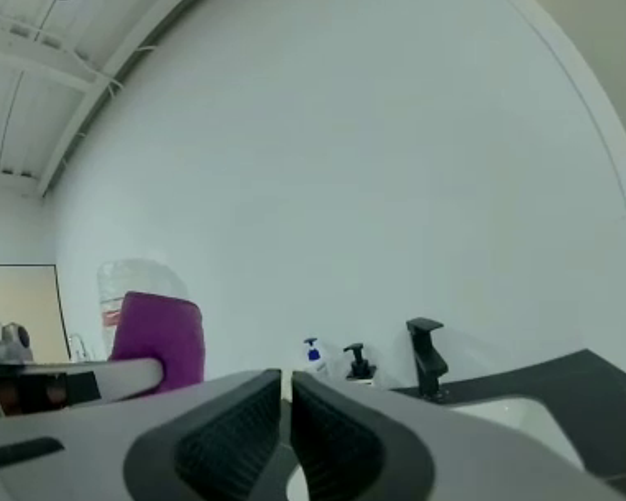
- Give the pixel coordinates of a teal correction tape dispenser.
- teal correction tape dispenser not visible
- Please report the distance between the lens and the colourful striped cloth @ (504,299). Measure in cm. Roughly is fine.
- colourful striped cloth not visible
